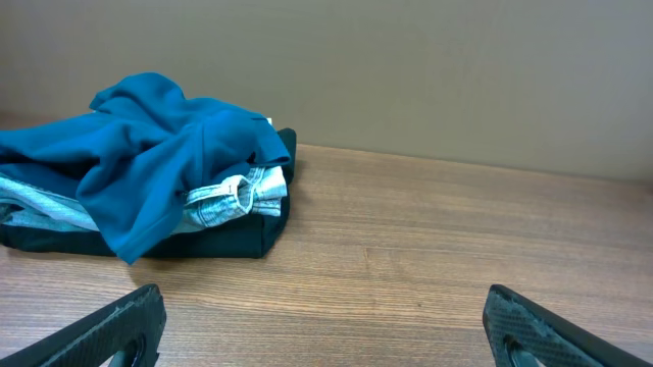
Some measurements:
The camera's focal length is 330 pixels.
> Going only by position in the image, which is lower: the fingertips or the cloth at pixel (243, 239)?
The fingertips are lower in the image.
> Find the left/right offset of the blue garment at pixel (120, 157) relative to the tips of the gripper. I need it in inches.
The sideways correction needed to align the end effector with the blue garment at pixel (120, 157) is 7.0 in left.
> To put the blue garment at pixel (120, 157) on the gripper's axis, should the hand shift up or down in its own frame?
For pointing at the blue garment at pixel (120, 157), the required vertical shift in the end effector's frame is down.
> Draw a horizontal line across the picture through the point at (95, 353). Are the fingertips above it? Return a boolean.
True.
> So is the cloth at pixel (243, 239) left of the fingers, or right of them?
With respect to the fingers, the cloth at pixel (243, 239) is located on the left.
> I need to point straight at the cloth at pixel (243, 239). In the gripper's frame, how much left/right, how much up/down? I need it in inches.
The in-plane displacement from the gripper axis to the cloth at pixel (243, 239) amounts to 3.3 in left and 4.9 in down.
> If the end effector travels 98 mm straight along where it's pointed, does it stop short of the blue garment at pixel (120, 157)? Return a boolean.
true
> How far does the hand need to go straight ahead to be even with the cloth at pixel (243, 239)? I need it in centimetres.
The fingertips would draw even with the cloth at pixel (243, 239) after a forward move of 20.6 cm.
